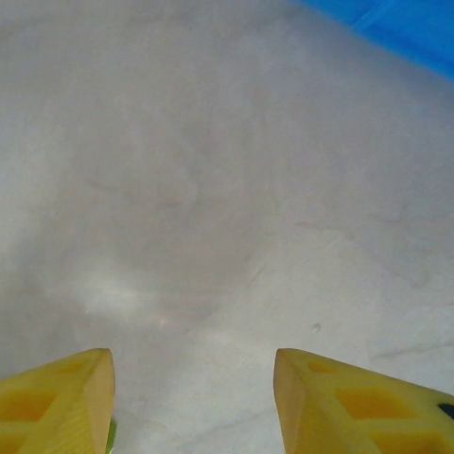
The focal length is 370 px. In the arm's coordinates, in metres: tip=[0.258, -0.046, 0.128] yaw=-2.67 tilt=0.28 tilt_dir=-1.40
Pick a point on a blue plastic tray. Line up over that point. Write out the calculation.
Blue plastic tray: pixel (448, 35)
Spot straight below the gripper: (173, 256)
Gap right in the picture ≈ 0.104 m
Gap up in the picture ≈ 0.098 m
Picture right, in the arm's axes = (cos(yaw), sin(yaw)) = (cos(-2.67), sin(-2.67)) = (-0.891, -0.454)
Picture up, in the arm's axes = (-sin(yaw), cos(yaw)) = (0.454, -0.891)
Move = gap right × picture right + gap up × picture up = 0.104 × (-0.891, -0.454) + 0.098 × (0.454, -0.891) = (-0.048, -0.135) m
Target = tip + move = (0.258, -0.046) + (-0.048, -0.135) = (0.210, -0.181) m
Length of the move = √((-0.048)² + (-0.135)²) = 0.143 m
Lined up already (within 0.02 m)? 0.143 ≥ 0.02, so no
